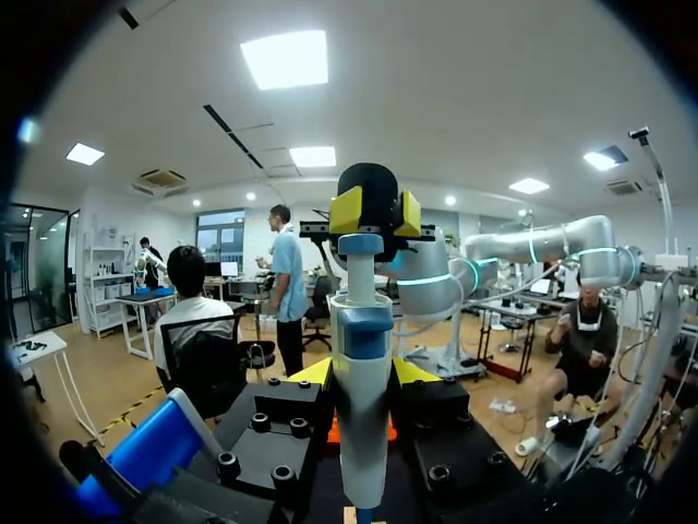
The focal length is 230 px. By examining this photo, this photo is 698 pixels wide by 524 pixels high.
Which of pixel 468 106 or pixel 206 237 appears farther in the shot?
pixel 206 237

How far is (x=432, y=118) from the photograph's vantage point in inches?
75.28

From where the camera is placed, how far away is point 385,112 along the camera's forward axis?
1904 millimetres

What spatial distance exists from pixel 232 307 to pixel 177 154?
2227 mm

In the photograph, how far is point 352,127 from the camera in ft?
7.174

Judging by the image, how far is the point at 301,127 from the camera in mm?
2112

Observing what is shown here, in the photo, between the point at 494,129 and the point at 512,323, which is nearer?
the point at 494,129

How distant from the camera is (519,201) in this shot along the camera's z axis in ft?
13.313

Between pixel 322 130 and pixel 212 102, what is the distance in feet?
4.223

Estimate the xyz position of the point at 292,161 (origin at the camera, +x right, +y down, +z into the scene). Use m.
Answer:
(-0.989, -1.645, 3.025)

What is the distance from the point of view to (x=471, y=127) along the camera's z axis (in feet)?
6.387

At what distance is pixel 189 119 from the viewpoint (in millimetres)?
1443

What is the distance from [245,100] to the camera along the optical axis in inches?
57.79

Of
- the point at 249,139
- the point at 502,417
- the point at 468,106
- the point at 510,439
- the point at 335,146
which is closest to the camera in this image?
the point at 510,439

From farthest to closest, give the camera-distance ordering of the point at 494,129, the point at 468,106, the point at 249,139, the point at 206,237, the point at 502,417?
the point at 206,237, the point at 249,139, the point at 494,129, the point at 468,106, the point at 502,417

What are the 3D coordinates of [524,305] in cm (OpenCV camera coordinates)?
(178.8, 35.2, 205.5)

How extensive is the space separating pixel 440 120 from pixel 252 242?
4.794 m

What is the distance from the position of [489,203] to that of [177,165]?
606.2 cm

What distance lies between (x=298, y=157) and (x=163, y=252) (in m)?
3.962

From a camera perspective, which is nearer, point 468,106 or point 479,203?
point 468,106

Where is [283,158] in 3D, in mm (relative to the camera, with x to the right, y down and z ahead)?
(-1102, -1631, 2897)

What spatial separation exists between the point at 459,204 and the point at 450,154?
2.436 m

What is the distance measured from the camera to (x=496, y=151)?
2.335 m
